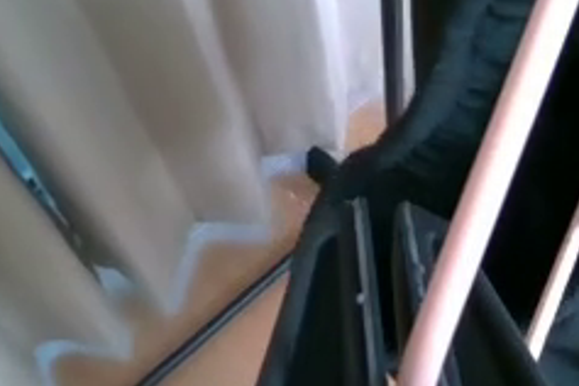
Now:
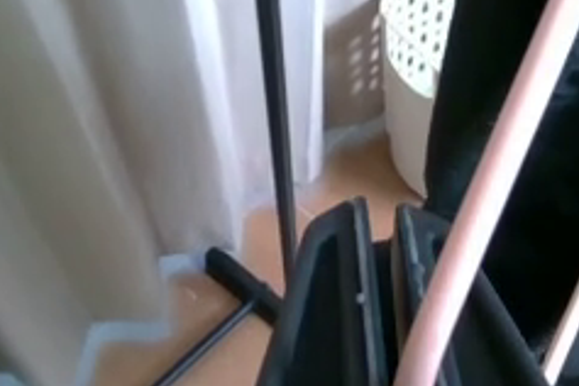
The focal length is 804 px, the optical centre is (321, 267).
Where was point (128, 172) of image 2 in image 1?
[232, 67]
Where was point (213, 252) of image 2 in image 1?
[314, 152]
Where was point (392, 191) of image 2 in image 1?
hidden
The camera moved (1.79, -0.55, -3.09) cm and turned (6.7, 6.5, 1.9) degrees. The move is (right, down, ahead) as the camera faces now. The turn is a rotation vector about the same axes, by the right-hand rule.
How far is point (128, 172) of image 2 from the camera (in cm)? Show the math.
In image 1: (232, 67)
Lens distortion: small
Corrected for the turn = (232, 67) rotated by (-6.7, -6.5, -1.9) degrees = (136, 166)
Shift in x = 136 − 128 = 8 px, too small to triangulate
Depth by eye ≈ 114.1 cm
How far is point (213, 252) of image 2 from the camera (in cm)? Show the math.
In image 1: (314, 152)
Lens distortion: small
Corrected for the turn = (314, 152) rotated by (-6.7, -6.5, -1.9) degrees = (220, 248)
Shift in x = 220 − 213 = 7 px, too small to triangulate
Depth by eye ≈ 134.5 cm
